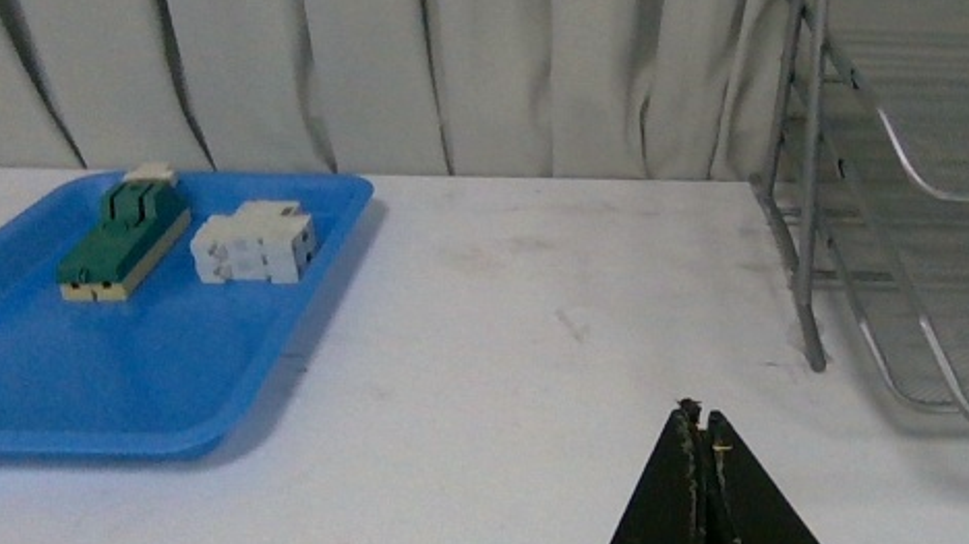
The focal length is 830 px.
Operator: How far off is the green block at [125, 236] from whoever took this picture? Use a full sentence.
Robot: In this image, the depth of the green block at [125, 236] is roughly 595 millimeters.
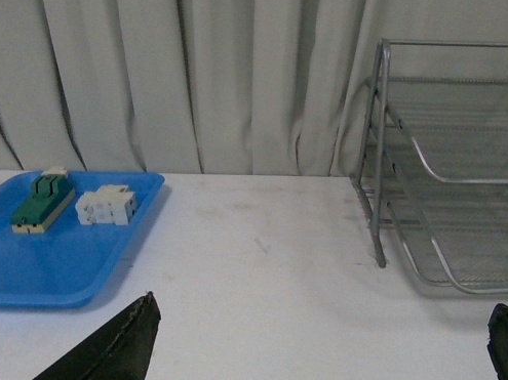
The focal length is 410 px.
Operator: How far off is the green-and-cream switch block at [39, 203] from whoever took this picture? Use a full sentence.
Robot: In this image, the depth of the green-and-cream switch block at [39, 203] is roughly 602 millimeters.
